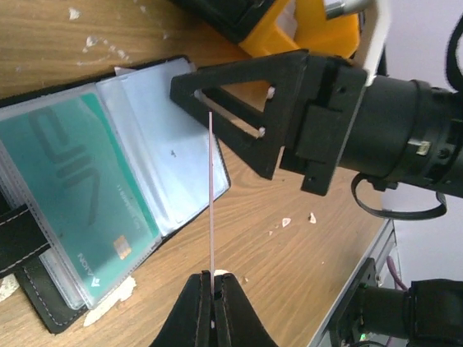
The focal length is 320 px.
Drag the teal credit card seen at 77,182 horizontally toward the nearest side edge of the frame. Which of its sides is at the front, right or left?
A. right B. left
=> B
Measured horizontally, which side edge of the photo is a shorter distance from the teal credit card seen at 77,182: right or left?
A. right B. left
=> B
